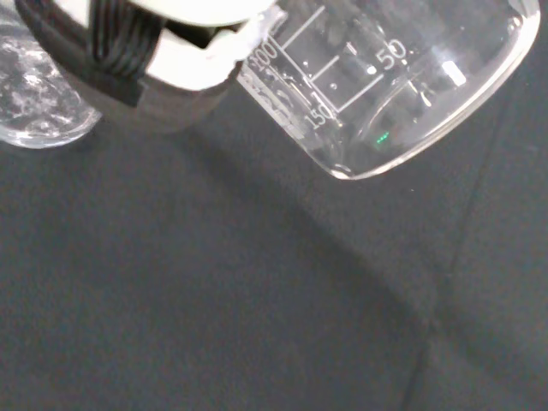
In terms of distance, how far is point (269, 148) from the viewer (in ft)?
0.976

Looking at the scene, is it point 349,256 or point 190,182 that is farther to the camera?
point 349,256

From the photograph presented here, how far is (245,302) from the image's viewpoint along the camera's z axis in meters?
0.265

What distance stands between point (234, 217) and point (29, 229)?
0.318ft

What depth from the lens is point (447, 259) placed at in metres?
0.353

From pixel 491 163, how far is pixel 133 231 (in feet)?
0.948

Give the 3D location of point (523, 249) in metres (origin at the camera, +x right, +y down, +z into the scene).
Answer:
(0.187, 0.033, 0.400)

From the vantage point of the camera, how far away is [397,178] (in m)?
0.348

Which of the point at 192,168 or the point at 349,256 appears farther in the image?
the point at 349,256

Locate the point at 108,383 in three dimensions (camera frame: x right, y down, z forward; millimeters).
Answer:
(-71, 74, 222)

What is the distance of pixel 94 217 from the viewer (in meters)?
0.236

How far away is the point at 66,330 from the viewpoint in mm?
218

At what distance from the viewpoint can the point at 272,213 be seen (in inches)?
11.32

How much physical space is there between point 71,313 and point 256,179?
0.117 metres

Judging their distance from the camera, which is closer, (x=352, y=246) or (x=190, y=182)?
(x=190, y=182)

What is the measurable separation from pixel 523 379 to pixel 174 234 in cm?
26.5

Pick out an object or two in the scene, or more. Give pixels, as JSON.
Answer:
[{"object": "held beaker", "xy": [386, 76]}, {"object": "standing beaker", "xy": [35, 93]}]

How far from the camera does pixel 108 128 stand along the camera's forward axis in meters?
0.250
